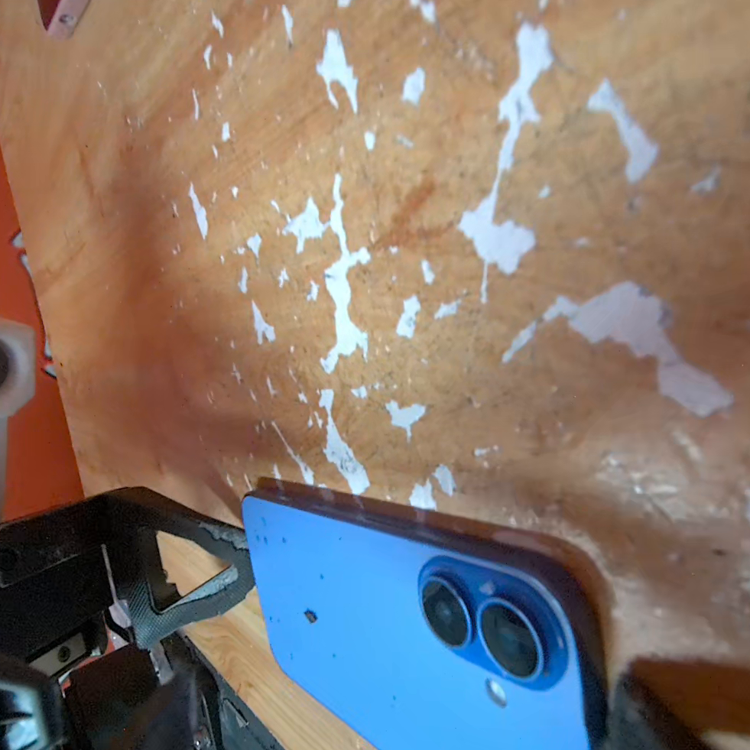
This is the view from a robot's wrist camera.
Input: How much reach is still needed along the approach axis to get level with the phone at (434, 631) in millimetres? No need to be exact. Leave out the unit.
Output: 25
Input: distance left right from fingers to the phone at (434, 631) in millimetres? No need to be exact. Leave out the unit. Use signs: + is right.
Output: 9
